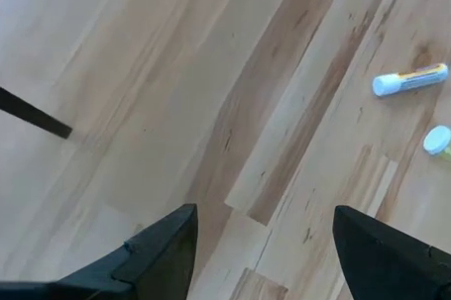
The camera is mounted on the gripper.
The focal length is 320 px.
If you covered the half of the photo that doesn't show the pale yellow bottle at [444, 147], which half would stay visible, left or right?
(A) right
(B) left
(A) right
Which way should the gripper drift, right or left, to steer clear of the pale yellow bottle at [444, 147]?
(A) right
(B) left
(B) left
